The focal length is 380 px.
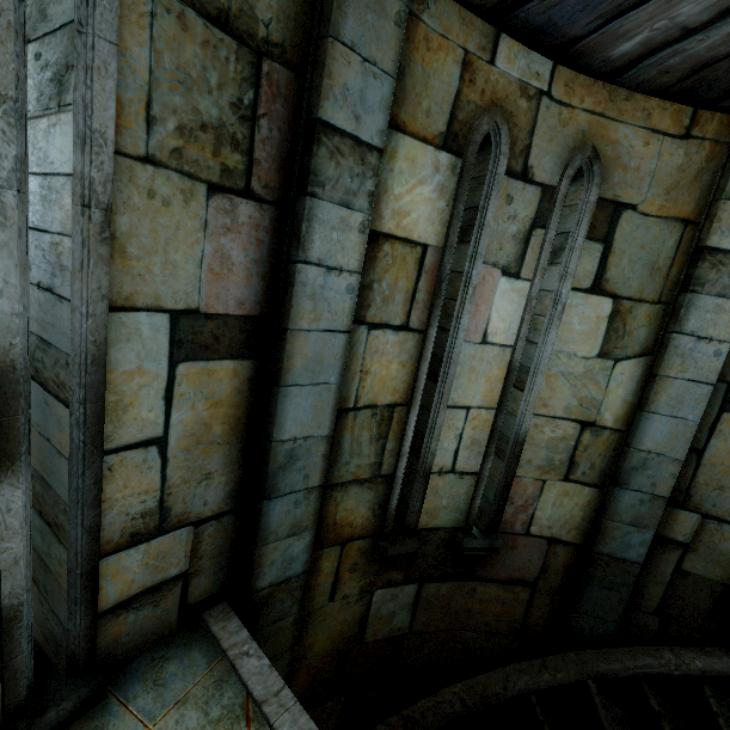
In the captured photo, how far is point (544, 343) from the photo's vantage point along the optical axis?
11.2 feet

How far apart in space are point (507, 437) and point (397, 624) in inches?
85.8

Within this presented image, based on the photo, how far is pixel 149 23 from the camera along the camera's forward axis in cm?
145

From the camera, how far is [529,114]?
9.37 feet

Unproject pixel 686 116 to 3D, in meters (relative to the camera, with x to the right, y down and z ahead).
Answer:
(2.56, -1.98, 3.09)

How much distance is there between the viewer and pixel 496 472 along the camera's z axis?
379 cm

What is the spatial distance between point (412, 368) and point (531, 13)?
2408 millimetres

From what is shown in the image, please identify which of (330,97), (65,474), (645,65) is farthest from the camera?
(645,65)

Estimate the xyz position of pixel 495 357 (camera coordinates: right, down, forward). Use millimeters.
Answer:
(1136, -63, 3360)

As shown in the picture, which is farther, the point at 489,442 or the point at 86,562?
the point at 489,442

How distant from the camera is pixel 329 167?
209 cm

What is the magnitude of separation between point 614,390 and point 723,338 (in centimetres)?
92

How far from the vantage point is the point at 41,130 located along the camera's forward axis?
1513 mm

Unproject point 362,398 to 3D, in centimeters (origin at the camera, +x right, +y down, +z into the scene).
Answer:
(-2, 25, 292)

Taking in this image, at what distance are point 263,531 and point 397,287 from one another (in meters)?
1.92

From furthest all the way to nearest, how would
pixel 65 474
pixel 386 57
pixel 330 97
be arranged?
pixel 386 57, pixel 330 97, pixel 65 474

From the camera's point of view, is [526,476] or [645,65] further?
[526,476]

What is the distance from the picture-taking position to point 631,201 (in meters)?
3.21

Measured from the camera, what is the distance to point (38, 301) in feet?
5.53

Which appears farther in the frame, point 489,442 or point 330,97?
point 489,442

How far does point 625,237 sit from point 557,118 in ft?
3.74

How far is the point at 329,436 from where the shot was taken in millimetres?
2663

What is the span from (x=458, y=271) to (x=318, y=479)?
1940 mm
